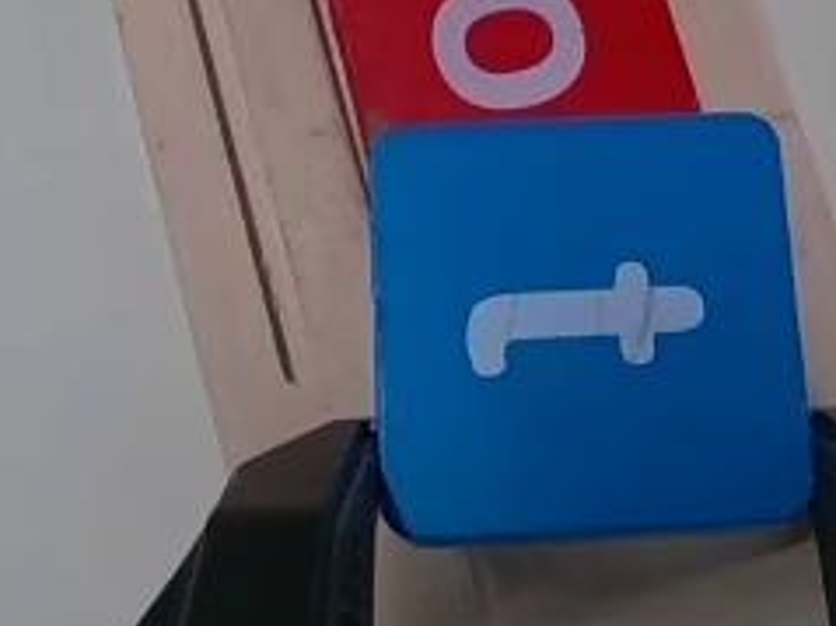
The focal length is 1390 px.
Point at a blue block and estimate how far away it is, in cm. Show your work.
Location: (592, 375)
Edges: (378, 337), (794, 317)
Size in pixels = sqrt((794 - 378)^2 + (337 - 317)^2) = 416 px
Real size: about 2.9 cm
Distance from the camera = focal length * real size / size in pixels = 1390 * 2.9 / 416 = 9.7 cm
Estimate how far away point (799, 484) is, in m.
0.094
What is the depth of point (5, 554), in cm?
12.9
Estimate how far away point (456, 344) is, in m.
0.096
